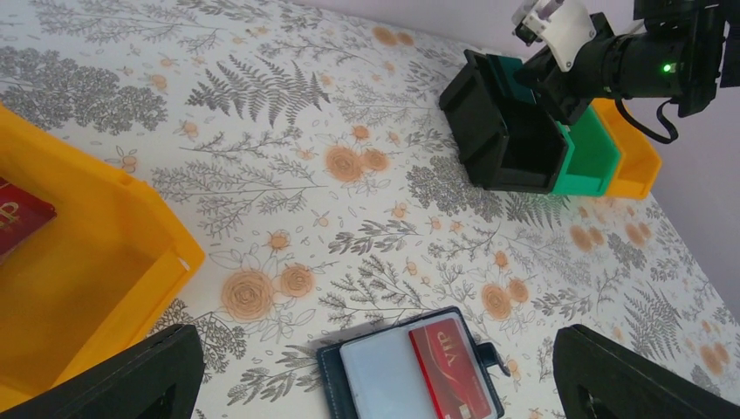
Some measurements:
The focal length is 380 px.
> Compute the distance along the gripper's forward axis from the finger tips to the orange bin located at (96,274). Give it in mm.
139 mm
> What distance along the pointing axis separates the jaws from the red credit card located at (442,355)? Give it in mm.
175 mm
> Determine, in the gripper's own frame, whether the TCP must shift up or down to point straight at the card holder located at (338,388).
down
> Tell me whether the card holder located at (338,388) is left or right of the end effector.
left
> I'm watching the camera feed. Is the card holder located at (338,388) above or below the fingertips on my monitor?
below
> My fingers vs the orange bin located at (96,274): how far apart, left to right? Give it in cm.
19.3 cm left
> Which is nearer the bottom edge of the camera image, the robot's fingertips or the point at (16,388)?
the point at (16,388)
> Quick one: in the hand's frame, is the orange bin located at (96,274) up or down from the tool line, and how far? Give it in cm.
7.8 cm down
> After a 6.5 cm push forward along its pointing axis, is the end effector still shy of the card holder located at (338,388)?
yep
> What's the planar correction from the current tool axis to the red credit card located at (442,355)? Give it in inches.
2.3 in right; 7.3 in down
